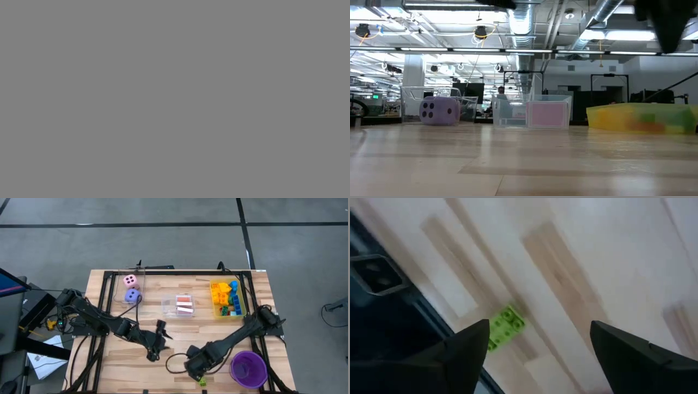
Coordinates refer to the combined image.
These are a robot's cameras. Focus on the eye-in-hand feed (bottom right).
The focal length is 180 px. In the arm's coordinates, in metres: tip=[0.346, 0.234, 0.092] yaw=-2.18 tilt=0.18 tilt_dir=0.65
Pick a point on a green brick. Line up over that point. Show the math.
Green brick: at (505, 327)
Where the gripper would land: (548, 287)
Offset right in the picture ≈ -0.047 m
Offset up in the picture ≈ -0.045 m
Picture right, in the arm's axes = (cos(yaw), sin(yaw)) = (cos(-2.18), sin(-2.18)) = (-0.572, -0.820)
Picture up, in the arm's axes = (-sin(yaw), cos(yaw)) = (0.820, -0.572)
Move = offset right × picture right + offset up × picture up = -0.047 × (-0.572, -0.820) + (-0.045) × (0.820, -0.572) = (-0.010, 0.064) m
New position = tip + move = (0.346, 0.234) + (-0.010, 0.064) = (0.336, 0.298) m
Distance to move = √((-0.010)² + 0.064²) = 0.065 m
Lined up before moving (within 0.02 m)? 0.065 ≥ 0.02, so no
